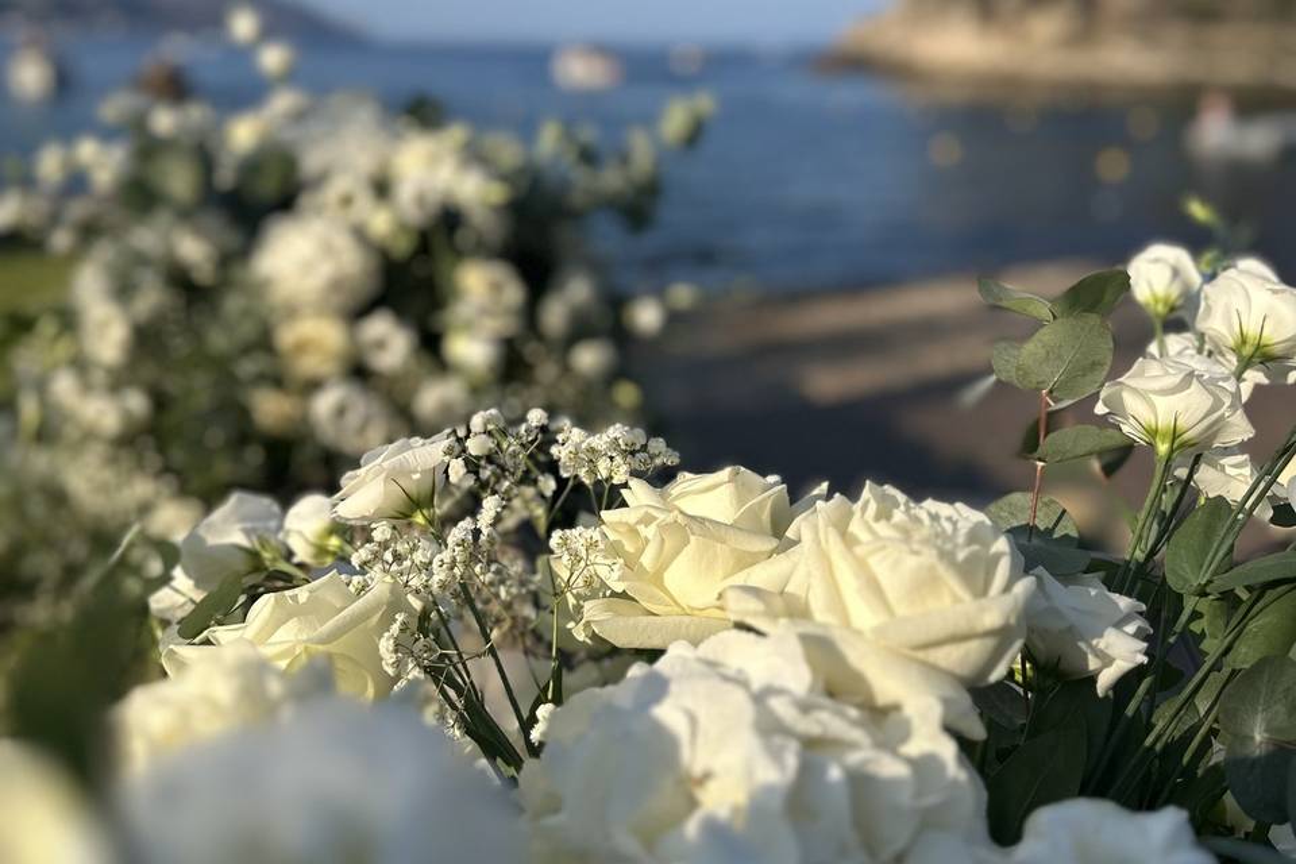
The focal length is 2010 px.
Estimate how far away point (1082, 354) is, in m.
0.802
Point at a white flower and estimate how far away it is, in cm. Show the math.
Position in the image: (895, 600)
Edge pixels: (747, 573), (1025, 624)
Size in the image = √((1025 - 747)² + (624 - 573)²) = 283 px
Actual size ≈ 9.1 cm
Depth = focal length × actual size / size in the image = 2010 × 9.1 / 283 = 64.6 cm
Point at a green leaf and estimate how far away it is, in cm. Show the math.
Position in the image: (1036, 779)
Edge pixels: (990, 833), (1083, 724)
Size in the image = √((1083 - 990)² + (833 - 724)²) = 143 px
Actual size ≈ 5.0 cm
Depth = focal length × actual size / size in the image = 2010 × 5.0 / 143 = 70.3 cm
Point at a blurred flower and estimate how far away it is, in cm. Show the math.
Position in the image: (313, 632)
Edge pixels: (162, 654), (411, 608)
Size in the image = √((411 - 162)² + (654 - 608)²) = 253 px
Actual size ≈ 9.2 cm
Depth = focal length × actual size / size in the image = 2010 × 9.2 / 253 = 73.1 cm
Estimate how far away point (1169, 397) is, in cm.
76.1
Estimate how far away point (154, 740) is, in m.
0.567
